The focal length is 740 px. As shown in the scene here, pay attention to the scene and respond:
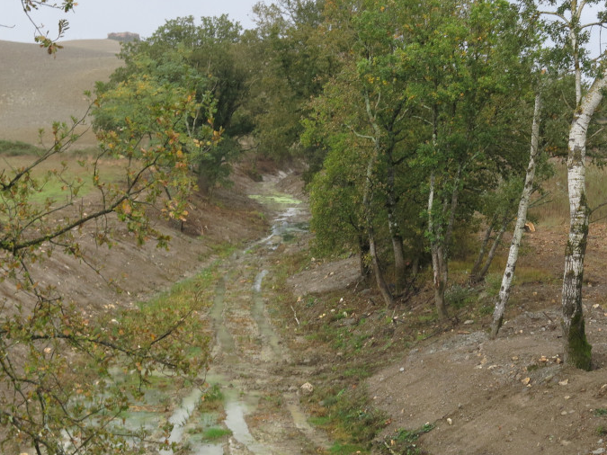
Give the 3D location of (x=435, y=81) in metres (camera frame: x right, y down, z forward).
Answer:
(3.74, -4.14, 20.73)

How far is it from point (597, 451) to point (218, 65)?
44937mm

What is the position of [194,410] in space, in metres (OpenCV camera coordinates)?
(-2.98, 4.99, 20.38)

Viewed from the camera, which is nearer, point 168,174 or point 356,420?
point 168,174

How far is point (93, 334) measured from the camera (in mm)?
8173

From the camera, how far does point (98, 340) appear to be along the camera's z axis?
8.15 m

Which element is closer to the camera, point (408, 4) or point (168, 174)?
point (168, 174)

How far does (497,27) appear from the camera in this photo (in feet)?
58.6

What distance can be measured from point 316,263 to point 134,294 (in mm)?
10556

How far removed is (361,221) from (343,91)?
476cm

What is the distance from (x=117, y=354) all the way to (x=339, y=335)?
1921cm

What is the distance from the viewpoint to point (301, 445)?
18.5m

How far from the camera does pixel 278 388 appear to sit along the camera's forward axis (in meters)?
22.8

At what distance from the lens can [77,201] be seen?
39075 millimetres

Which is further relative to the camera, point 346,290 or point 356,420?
point 346,290

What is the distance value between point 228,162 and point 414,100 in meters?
41.9

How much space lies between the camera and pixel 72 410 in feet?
27.0

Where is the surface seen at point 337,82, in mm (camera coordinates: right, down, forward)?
(1327, -5645, 28426)

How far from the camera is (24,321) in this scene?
8988 millimetres

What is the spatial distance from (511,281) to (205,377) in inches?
372

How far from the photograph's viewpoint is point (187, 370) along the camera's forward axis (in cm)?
813

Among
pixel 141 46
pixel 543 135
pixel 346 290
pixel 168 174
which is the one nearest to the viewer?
pixel 168 174

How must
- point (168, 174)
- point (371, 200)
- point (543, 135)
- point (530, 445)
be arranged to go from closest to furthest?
point (168, 174) < point (530, 445) < point (543, 135) < point (371, 200)
